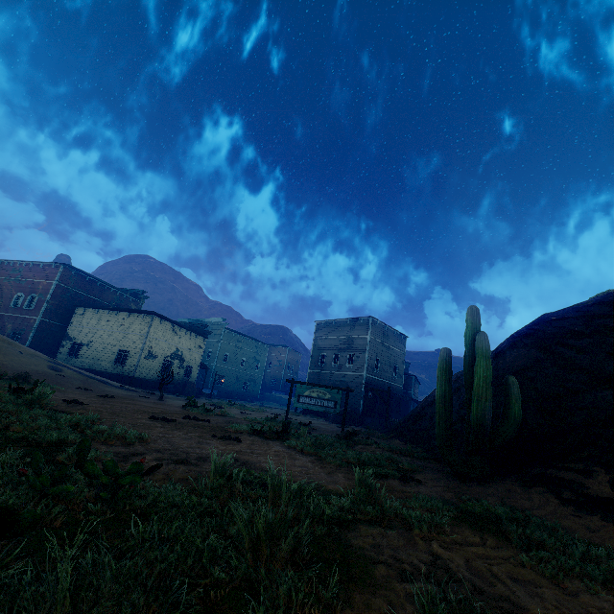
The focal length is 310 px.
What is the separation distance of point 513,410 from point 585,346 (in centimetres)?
391

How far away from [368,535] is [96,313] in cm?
3702

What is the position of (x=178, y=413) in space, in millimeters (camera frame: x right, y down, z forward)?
(-4970, 4114, 11914)

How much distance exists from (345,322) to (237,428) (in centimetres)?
2692

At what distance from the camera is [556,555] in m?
3.12

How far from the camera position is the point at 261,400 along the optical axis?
63594mm

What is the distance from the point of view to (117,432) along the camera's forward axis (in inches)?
212

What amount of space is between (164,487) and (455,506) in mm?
4015

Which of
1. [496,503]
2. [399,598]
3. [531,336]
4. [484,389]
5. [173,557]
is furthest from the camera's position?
[531,336]

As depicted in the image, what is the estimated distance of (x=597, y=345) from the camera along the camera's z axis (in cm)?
853

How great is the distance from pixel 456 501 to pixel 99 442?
584 cm

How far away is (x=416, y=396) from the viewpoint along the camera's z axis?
1762 inches

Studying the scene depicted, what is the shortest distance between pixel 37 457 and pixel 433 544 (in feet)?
12.0

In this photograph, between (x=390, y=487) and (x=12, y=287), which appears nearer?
(x=390, y=487)

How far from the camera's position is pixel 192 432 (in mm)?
7453

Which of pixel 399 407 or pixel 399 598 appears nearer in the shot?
pixel 399 598

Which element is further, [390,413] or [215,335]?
[215,335]

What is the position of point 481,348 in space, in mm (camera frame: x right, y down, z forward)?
(3922, 940, 6914)

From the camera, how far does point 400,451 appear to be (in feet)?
33.0

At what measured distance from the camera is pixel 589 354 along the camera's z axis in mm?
8406

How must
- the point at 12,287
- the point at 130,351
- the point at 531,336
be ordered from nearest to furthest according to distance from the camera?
the point at 531,336 < the point at 130,351 < the point at 12,287

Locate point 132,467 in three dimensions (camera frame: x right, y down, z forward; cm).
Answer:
(-176, 162, 310)

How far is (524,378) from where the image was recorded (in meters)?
9.06
